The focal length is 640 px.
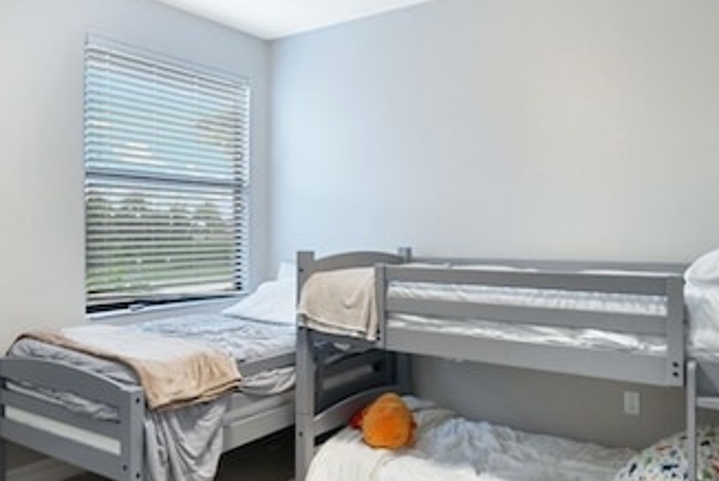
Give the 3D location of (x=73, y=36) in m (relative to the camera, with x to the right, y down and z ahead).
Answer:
(-1.44, -1.02, 3.07)

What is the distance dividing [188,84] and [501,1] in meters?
1.82

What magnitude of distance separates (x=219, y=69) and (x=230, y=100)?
0.71 feet

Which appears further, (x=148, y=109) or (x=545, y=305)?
(x=148, y=109)

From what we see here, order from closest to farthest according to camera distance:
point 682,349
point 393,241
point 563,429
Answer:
point 682,349
point 563,429
point 393,241

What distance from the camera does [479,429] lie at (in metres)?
3.21

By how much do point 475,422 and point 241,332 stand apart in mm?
1288

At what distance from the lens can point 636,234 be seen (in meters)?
3.13

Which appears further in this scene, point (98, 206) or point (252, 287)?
point (252, 287)

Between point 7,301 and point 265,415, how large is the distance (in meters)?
1.31

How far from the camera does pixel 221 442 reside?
2.53 m

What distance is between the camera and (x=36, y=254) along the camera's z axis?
115 inches

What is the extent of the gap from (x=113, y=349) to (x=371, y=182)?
193cm

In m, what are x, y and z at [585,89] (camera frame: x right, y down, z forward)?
(1.07, -0.73, 3.24)

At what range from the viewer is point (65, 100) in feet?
9.96

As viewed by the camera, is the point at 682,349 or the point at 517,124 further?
the point at 517,124

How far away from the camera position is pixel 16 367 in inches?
99.5

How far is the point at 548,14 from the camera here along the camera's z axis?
3320mm

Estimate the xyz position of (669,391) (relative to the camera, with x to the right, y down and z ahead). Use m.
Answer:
(1.35, 0.67, 2.99)

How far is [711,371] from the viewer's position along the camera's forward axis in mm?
2109

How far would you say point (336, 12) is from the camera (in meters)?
3.79

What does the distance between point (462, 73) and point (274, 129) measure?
1.35m

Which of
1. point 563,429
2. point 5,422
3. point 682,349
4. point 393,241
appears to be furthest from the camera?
point 393,241
